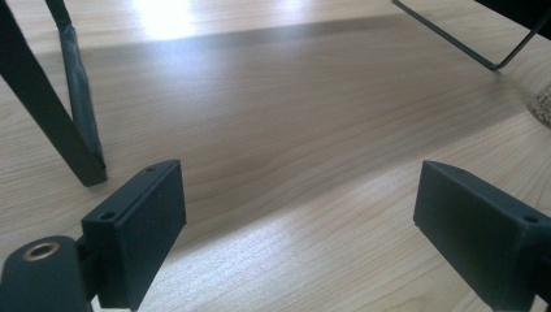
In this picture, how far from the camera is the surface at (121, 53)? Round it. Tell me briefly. Its depth is about 0.23 m.
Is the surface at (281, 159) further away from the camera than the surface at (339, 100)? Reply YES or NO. NO
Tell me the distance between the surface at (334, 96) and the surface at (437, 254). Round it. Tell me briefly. Just about 0.13 m.
